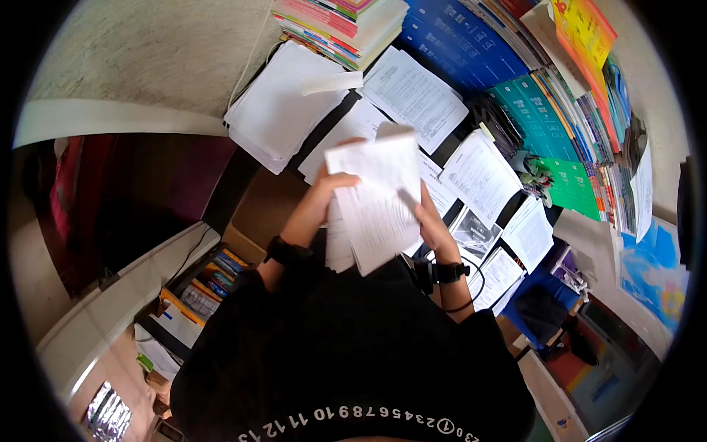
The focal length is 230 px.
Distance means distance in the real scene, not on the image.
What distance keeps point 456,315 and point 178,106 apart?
77.1cm

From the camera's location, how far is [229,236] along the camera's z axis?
4.804 ft

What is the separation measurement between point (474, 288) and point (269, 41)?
1.151m

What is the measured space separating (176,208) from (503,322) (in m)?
2.956

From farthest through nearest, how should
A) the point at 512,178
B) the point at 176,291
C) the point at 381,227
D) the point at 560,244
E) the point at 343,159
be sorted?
1. the point at 560,244
2. the point at 176,291
3. the point at 512,178
4. the point at 381,227
5. the point at 343,159

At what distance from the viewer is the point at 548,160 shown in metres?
0.510

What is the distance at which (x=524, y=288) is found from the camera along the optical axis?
1.061 m

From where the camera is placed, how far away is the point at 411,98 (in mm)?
612

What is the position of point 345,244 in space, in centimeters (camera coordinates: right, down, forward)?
(-0.8, 4.7, 34.5)

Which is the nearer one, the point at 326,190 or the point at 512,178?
the point at 326,190

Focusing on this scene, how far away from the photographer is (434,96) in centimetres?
60.5

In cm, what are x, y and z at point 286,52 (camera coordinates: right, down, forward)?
(-18.6, -46.7, 51.4)

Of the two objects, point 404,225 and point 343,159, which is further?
point 404,225

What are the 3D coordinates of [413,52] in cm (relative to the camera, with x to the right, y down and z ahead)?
(20.3, -51.9, 57.2)

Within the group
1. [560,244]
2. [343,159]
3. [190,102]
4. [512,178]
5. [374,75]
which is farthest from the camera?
[560,244]

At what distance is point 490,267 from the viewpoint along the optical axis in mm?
761

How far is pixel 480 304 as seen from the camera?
82.1 cm

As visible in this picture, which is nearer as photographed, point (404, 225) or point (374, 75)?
point (404, 225)

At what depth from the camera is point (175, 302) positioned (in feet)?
2.481

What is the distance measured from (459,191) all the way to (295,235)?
1.865 feet

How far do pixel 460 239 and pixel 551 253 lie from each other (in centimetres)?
110.0

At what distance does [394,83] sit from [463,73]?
223mm

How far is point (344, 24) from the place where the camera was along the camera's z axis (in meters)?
0.364
